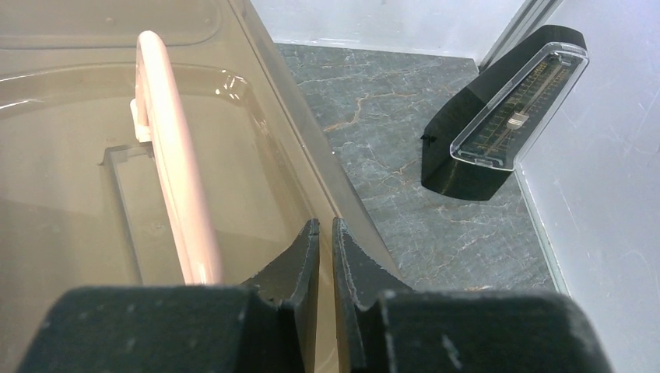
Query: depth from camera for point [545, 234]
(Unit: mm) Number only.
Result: 416
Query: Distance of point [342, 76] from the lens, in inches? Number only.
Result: 18.6
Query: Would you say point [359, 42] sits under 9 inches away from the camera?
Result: No.
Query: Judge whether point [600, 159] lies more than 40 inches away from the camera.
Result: No.
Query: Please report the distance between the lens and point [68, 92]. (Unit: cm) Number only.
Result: 22.1
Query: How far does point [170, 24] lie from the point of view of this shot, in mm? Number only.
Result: 241
